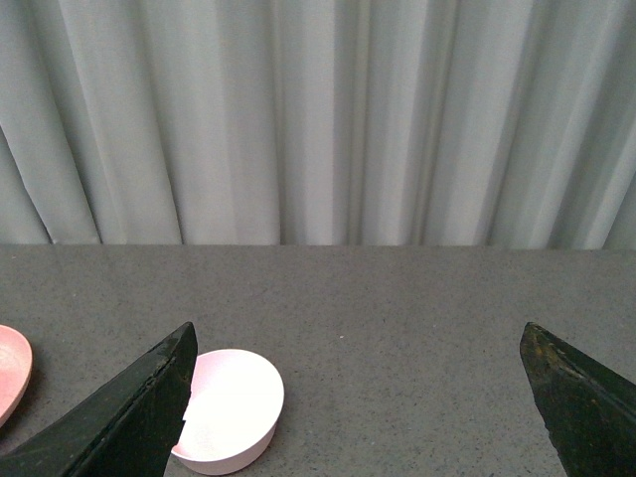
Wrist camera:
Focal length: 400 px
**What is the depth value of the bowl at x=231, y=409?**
The distance between the lens and the bowl at x=231, y=409 is 41.3 cm.

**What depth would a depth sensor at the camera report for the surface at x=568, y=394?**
The estimated depth of the surface at x=568, y=394 from the camera is 8.2 cm.

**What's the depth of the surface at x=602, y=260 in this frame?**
Looking through the camera, the surface at x=602, y=260 is about 66.7 cm away.

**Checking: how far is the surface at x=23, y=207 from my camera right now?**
The camera sees the surface at x=23, y=207 at a depth of 66.8 cm.

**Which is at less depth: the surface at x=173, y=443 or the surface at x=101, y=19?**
Weighing the surface at x=173, y=443 against the surface at x=101, y=19 for camera distance, the nearer is the surface at x=173, y=443.

